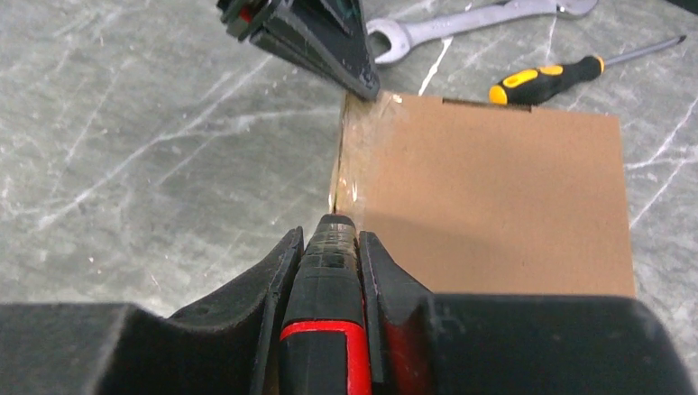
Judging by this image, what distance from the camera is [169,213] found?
291 mm

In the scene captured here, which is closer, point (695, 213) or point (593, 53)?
point (695, 213)

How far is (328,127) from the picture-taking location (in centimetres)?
31.3

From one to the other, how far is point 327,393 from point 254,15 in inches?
7.71

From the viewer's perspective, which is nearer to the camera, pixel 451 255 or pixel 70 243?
pixel 451 255

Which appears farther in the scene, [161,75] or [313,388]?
[161,75]

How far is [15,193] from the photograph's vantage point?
0.949ft

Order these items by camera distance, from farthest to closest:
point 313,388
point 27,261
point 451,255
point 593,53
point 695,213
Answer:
point 593,53 > point 695,213 > point 27,261 > point 451,255 > point 313,388

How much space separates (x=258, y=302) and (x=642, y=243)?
333 millimetres

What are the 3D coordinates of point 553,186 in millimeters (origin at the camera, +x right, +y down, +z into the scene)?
(128, -7, 244)

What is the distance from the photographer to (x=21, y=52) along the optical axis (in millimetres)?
316

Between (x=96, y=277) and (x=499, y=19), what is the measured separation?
383 mm

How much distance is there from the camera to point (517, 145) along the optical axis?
249mm

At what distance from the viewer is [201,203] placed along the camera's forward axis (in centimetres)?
29.4

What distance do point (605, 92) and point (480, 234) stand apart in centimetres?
20.6

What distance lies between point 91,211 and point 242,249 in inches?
4.58

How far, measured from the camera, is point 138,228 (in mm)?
287

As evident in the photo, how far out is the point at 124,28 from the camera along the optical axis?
32.5 cm

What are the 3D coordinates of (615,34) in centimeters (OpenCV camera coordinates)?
(24.0, -14.7, 34.7)

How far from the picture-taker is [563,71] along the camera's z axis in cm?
30.8

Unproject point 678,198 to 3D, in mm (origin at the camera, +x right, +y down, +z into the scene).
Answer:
(267, 1, 313)

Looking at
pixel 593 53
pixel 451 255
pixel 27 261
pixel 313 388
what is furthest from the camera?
pixel 593 53

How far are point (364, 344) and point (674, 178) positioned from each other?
358mm
